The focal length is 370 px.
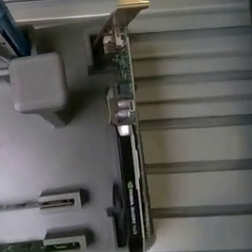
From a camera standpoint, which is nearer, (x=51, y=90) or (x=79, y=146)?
(x=51, y=90)

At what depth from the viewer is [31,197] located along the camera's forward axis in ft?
1.047

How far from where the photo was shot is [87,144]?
12.83 inches

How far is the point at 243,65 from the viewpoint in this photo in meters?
0.352

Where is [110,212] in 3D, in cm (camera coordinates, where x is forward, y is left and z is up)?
(30.1, 1.3, -7.1)

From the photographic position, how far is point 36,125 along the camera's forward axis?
0.324 m

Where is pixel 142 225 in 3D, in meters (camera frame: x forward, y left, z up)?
(0.256, -0.011, -0.068)

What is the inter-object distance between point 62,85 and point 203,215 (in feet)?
0.679

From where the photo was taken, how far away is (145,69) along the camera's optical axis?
1.135 feet

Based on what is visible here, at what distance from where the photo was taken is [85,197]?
32.3 cm

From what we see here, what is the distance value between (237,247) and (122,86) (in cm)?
18.4

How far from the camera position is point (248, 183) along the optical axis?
345 mm

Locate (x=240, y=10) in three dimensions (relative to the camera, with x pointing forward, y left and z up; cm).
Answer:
(35.5, -10.0, 10.2)

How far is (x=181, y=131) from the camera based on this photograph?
344 mm

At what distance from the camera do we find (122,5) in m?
0.217

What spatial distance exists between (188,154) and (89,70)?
115 mm

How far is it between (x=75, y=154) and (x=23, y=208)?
65 mm

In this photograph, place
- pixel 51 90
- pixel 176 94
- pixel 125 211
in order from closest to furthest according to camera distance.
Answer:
pixel 51 90
pixel 125 211
pixel 176 94

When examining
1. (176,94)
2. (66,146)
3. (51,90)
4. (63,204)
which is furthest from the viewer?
(176,94)

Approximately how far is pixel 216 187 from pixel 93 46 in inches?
6.48

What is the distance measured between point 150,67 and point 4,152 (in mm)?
152

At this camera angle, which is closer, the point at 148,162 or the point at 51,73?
the point at 51,73

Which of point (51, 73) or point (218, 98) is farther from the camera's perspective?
point (218, 98)
